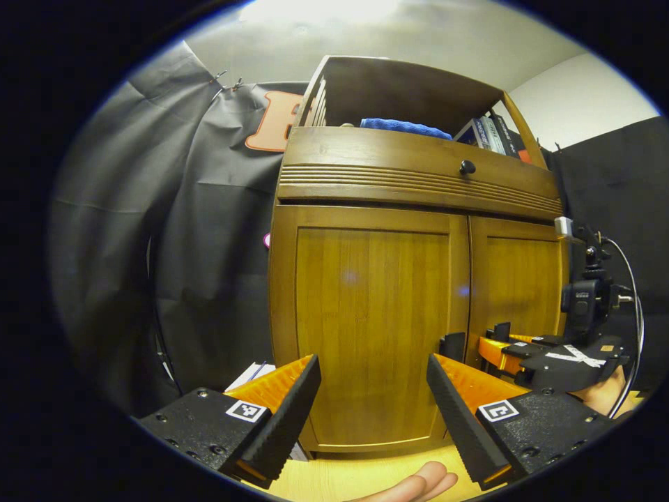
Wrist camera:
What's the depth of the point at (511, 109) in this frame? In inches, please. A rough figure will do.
Roughly 14in from the viewpoint.
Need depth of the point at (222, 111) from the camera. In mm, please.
Close to 584mm.
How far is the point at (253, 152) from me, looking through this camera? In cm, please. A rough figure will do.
Its depth is about 62cm.
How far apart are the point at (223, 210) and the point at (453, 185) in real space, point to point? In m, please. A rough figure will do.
0.56m or so.
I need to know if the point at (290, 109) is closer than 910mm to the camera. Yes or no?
Yes
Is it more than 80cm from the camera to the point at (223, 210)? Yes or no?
No
